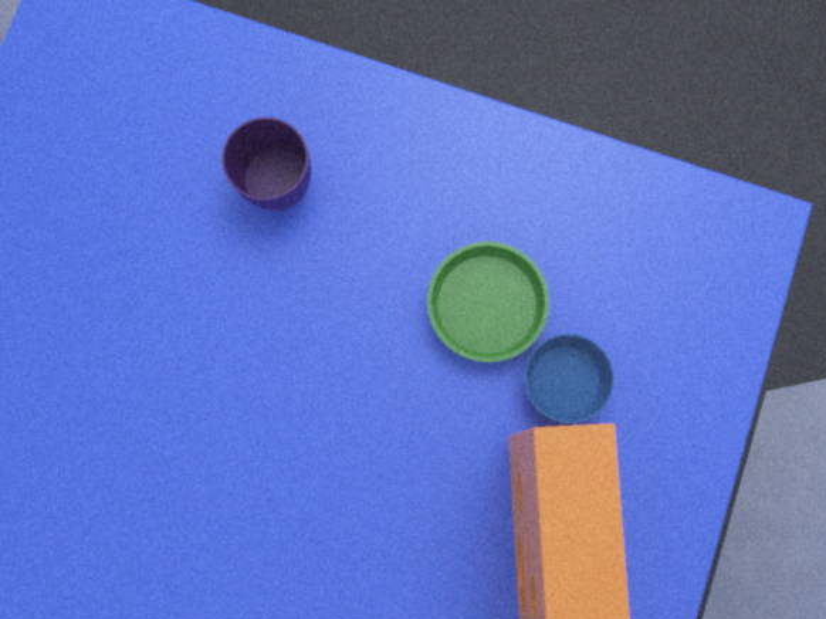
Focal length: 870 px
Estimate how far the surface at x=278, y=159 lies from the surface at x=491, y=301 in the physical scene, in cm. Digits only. 20
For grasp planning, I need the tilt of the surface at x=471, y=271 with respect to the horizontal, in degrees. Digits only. 0
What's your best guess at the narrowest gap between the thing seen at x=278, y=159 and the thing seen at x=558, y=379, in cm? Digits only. 21
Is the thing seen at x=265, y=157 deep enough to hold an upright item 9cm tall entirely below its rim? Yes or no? no
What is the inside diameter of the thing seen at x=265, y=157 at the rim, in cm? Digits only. 6
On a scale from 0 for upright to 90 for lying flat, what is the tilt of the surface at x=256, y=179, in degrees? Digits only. 90
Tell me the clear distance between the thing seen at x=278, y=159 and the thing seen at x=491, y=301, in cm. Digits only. 11
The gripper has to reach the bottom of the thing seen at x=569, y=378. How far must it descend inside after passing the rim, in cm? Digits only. 2
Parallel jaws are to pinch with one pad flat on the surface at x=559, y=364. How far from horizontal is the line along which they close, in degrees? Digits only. 90
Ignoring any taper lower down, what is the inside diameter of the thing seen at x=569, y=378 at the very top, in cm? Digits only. 6
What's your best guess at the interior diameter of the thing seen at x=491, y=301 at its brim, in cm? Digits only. 8
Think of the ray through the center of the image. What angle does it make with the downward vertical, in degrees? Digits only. 10
